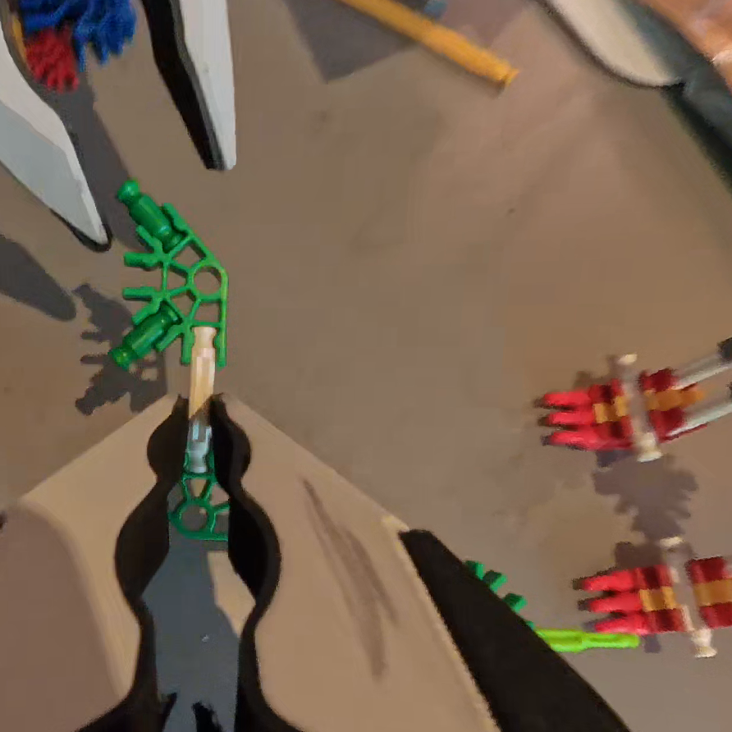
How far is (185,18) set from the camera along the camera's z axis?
0.466 ft

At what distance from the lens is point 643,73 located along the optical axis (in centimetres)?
31.8

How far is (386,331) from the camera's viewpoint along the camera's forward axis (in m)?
0.225

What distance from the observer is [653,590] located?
210mm

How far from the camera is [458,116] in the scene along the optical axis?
27.6 centimetres

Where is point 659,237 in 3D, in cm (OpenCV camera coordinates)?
(10.1, -4.3, 28.8)

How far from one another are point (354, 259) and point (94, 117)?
97 mm

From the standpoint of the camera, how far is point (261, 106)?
0.244 metres

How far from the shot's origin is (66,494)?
0.092 metres

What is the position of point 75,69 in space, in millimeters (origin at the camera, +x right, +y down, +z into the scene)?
(-98, -97, 221)

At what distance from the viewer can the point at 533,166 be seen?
11.02 inches

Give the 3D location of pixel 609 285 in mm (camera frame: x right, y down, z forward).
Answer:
(80, -24, 269)

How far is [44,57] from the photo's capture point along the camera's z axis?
0.701 feet
